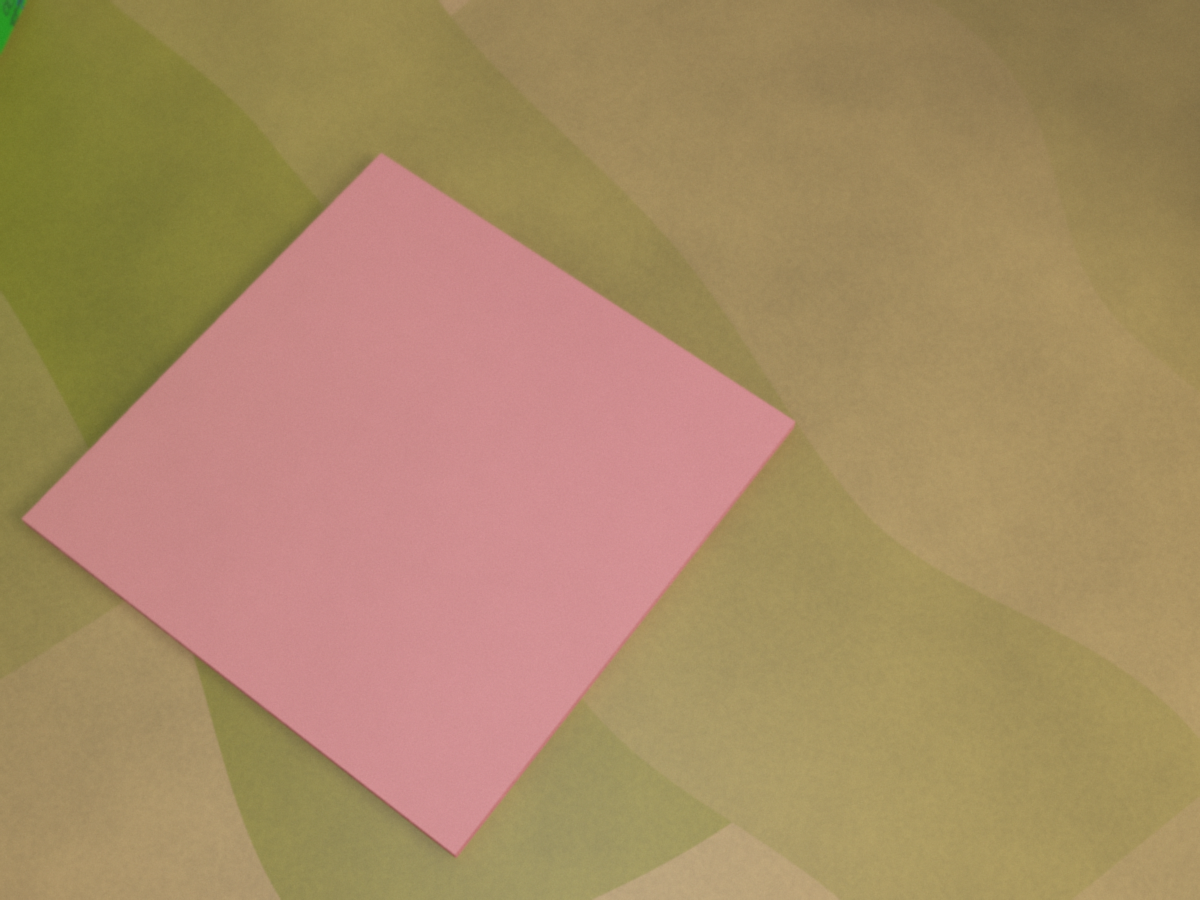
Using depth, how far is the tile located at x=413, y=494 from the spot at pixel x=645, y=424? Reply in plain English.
The distance is about 36 millimeters.
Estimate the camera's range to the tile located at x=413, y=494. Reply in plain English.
Approximately 249 millimeters.
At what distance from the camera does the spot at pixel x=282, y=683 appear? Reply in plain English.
I'd estimate 236 millimeters.
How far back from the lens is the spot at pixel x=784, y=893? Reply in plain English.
Maybe 226 millimeters.
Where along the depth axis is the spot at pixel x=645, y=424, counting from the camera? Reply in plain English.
Looks like 254 millimeters.
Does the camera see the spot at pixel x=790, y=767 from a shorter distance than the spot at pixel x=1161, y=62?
Yes.
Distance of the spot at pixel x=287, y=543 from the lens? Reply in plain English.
Maybe 245 millimeters.
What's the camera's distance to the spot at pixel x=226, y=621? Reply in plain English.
Roughly 240 millimeters.
